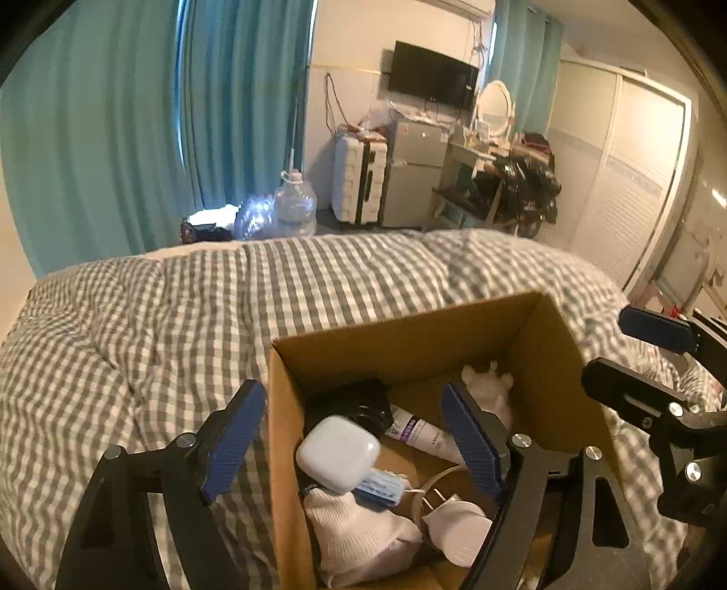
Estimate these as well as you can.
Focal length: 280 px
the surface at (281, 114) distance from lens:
157.0 centimetres
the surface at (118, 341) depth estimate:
25.9 centimetres
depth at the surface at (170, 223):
147.3 centimetres
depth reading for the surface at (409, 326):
19.8 centimetres
